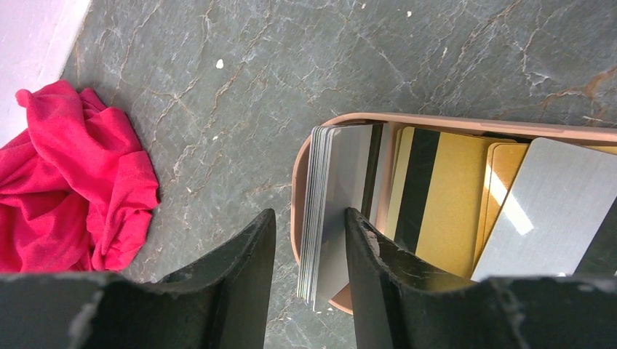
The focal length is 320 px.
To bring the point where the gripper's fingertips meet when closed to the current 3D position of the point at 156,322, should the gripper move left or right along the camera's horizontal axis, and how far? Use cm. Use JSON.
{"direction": "left", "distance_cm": 1.9}

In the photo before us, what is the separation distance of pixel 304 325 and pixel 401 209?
0.130 m

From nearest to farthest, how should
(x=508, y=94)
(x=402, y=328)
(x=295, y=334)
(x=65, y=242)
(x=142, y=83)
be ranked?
(x=402, y=328) < (x=508, y=94) < (x=295, y=334) < (x=142, y=83) < (x=65, y=242)

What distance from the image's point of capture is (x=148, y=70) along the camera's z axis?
0.271 m

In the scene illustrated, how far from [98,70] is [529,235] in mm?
375

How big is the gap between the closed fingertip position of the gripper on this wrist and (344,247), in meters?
0.024

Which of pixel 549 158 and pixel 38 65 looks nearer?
pixel 549 158

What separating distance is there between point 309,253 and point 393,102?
0.306 ft

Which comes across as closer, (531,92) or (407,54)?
(531,92)

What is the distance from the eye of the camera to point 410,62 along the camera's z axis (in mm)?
164

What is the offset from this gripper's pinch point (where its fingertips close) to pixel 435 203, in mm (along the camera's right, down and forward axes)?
(62, -5, 5)

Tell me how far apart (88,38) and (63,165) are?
0.131 m

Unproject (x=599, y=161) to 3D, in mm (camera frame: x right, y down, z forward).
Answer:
(110, -6, 119)

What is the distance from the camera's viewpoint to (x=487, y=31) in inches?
5.71

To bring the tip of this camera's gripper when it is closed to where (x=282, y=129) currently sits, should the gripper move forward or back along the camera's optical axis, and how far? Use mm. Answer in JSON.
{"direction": "forward", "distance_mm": 64}

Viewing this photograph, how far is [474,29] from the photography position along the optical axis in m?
0.147

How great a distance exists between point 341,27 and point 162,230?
24.8 centimetres

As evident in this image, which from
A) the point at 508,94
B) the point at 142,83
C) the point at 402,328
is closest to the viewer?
the point at 402,328

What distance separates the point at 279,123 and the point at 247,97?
33 mm

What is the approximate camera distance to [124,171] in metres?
0.276

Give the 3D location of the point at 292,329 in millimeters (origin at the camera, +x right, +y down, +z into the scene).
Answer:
(-16, 120, 244)

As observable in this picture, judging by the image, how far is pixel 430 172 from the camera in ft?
0.503

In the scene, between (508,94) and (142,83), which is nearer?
(508,94)

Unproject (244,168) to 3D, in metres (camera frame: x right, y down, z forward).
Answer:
(-0.051, -0.005, 0.236)

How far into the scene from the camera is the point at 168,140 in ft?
0.901

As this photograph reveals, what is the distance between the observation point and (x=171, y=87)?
0.260 meters

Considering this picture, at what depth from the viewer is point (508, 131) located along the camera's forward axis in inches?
4.82
